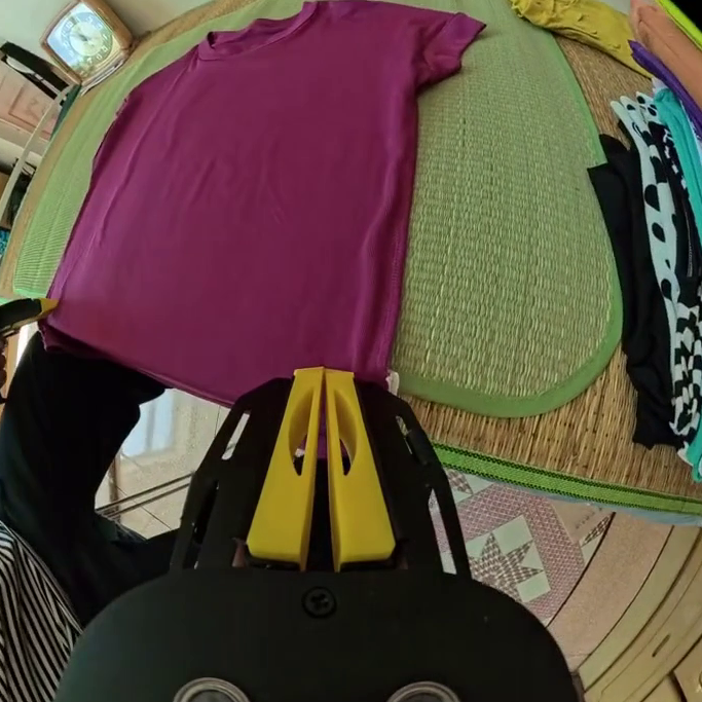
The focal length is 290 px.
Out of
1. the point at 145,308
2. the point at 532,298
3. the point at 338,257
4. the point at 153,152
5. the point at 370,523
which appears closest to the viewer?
the point at 370,523

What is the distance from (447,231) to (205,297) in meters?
0.195

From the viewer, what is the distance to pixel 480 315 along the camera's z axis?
17.2 centimetres

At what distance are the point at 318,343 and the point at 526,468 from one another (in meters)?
0.157

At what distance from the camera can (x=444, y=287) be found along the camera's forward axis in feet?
0.590

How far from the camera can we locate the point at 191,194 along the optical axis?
24.8 cm

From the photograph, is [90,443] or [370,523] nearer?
[370,523]

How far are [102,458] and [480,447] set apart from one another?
1.782 ft

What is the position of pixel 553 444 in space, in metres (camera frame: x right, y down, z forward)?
(0.130, 0.055, 0.152)

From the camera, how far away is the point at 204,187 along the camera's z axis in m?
0.245

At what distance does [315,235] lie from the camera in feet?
0.672

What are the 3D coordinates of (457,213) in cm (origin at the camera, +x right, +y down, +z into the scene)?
(7.5, -9.6, 18.4)

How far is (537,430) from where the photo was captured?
0.510ft

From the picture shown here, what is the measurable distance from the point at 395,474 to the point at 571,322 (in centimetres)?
16.5

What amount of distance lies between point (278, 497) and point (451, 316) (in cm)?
15.0

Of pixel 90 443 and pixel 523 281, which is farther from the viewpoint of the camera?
pixel 90 443

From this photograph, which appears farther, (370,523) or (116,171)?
(116,171)

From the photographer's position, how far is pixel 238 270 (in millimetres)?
218

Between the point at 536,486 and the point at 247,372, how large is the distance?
214mm

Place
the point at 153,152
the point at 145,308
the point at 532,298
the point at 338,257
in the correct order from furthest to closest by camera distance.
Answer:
the point at 153,152 > the point at 145,308 > the point at 338,257 > the point at 532,298

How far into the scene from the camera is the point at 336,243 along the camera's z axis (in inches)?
7.85

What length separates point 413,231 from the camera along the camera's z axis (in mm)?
189

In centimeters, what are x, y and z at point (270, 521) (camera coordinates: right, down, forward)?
(-1.8, 4.0, 5.8)
